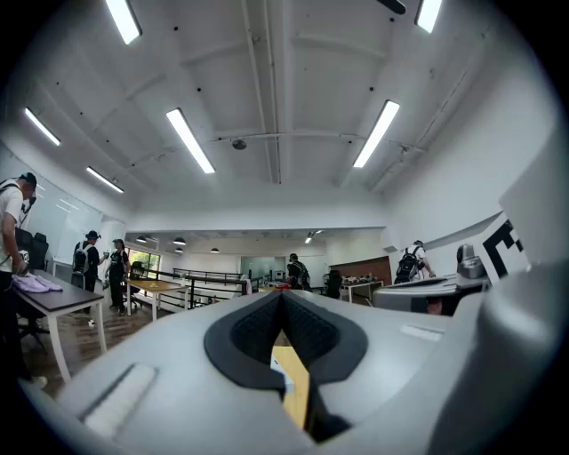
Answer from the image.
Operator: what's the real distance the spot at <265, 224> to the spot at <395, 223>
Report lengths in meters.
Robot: 3.508 m
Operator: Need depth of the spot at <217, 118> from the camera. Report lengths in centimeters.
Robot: 195.4 cm
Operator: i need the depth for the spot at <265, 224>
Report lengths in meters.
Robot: 3.208 m
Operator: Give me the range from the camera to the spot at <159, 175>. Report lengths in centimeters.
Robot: 318.4 cm
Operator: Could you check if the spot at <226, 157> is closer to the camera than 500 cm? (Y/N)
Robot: Y
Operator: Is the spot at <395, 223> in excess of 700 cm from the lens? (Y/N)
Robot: N
